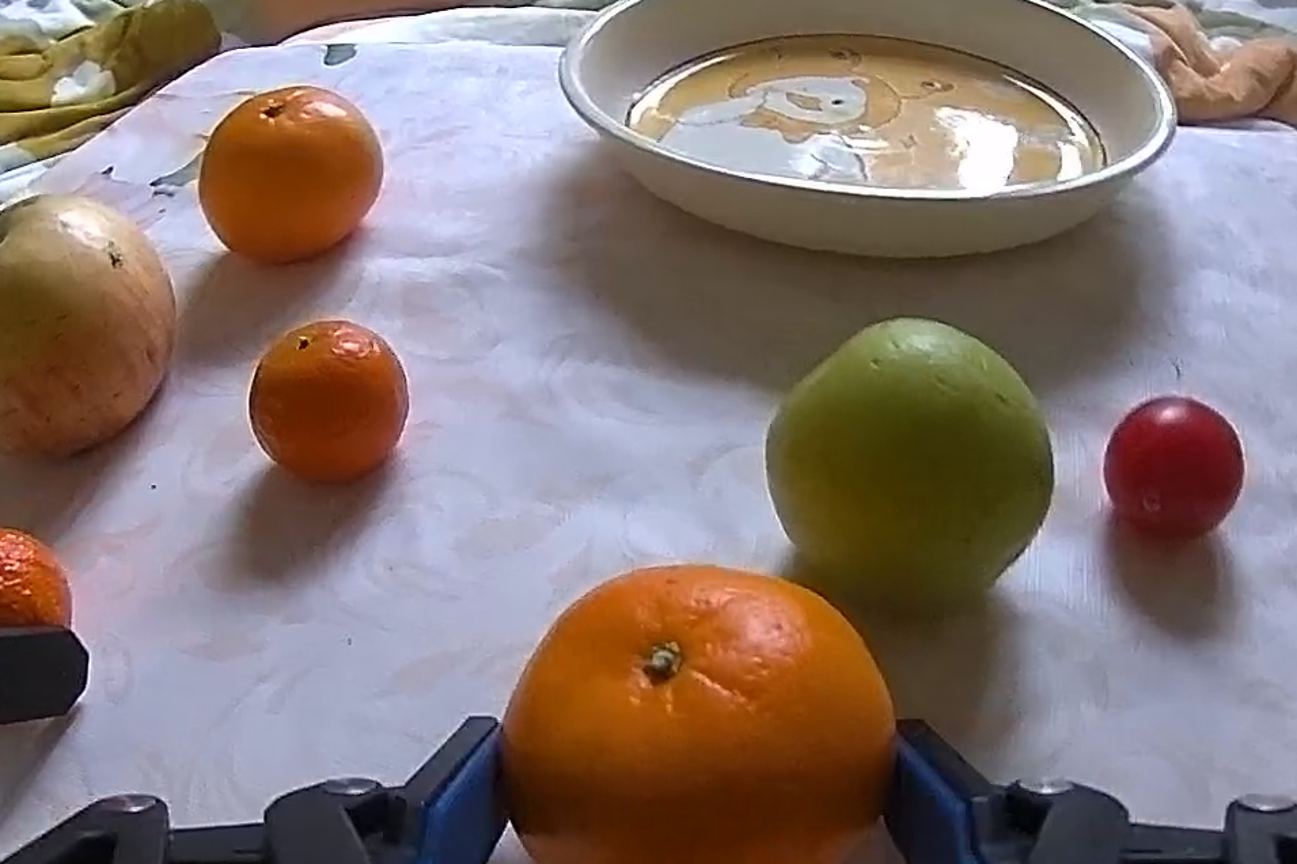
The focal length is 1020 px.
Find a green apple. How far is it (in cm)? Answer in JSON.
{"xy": [913, 451], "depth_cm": 16.6}
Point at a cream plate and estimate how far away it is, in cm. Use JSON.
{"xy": [837, 108], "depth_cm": 33.2}
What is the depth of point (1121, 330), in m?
0.25
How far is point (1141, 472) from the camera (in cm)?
19.3
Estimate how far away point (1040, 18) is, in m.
0.34
